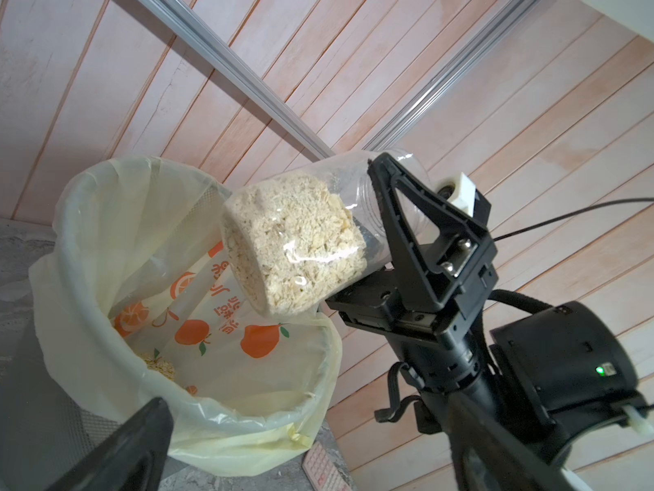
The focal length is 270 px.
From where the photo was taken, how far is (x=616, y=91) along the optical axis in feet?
1.853

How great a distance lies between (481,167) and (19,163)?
2.735ft

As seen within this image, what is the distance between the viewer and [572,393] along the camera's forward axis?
16.6 cm

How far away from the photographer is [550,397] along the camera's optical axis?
0.555ft

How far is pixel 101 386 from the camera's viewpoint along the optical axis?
135 millimetres

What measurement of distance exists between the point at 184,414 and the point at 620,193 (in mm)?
754

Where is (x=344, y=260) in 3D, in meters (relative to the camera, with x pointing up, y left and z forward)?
(-0.008, -0.009, 0.154)

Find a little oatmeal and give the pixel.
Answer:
[157, 366]

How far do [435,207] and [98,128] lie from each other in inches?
19.08

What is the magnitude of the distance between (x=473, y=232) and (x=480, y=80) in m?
0.675

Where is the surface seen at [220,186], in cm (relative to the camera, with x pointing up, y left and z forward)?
(6.7, 13.1, 32.9)

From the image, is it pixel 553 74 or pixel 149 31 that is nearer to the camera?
pixel 149 31

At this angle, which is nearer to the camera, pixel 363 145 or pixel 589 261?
pixel 589 261

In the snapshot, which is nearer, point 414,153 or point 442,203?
point 442,203

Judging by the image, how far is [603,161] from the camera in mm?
558

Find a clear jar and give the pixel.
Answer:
[294,242]

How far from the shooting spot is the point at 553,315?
186 mm

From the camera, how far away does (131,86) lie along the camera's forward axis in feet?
1.243

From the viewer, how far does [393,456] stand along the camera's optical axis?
0.642m
